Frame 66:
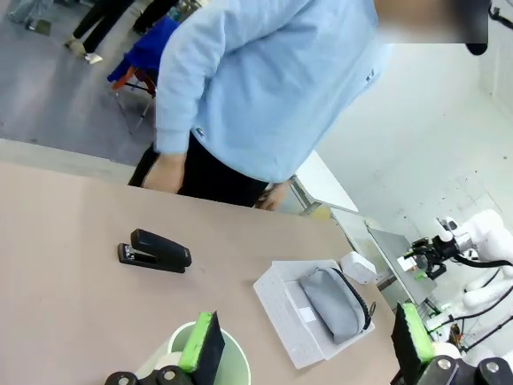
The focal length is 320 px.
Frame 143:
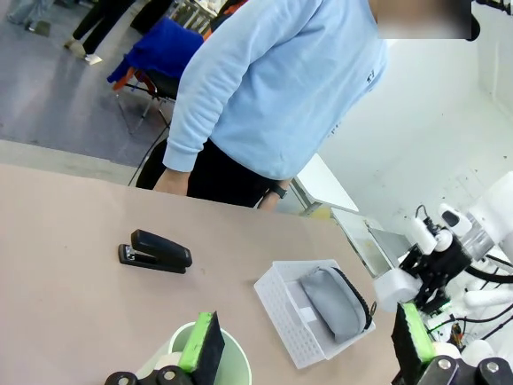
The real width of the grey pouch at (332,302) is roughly 4 inches.
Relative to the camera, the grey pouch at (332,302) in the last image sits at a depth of 29 inches.
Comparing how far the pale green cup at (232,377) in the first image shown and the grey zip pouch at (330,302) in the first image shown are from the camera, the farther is the grey zip pouch.
